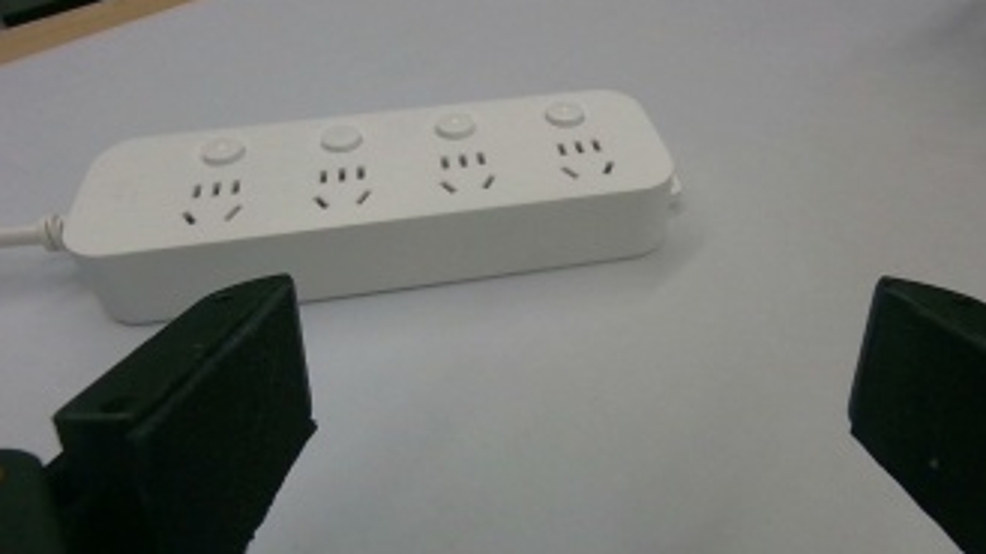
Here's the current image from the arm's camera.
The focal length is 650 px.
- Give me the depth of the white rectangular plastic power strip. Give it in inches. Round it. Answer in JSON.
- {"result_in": 9}
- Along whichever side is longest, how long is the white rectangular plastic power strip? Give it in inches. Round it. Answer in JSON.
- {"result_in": 8}
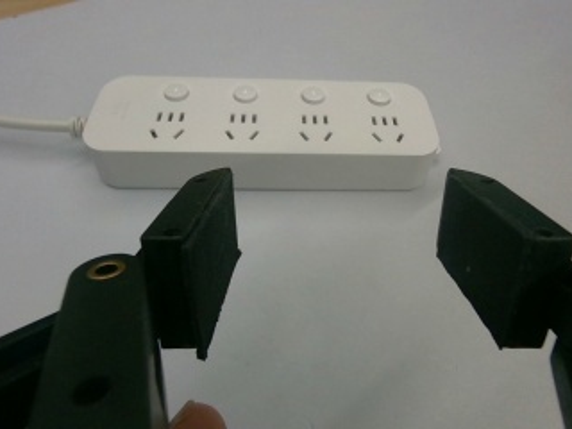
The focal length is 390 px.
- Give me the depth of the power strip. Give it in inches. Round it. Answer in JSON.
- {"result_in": 9}
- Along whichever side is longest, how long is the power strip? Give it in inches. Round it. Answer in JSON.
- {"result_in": 8}
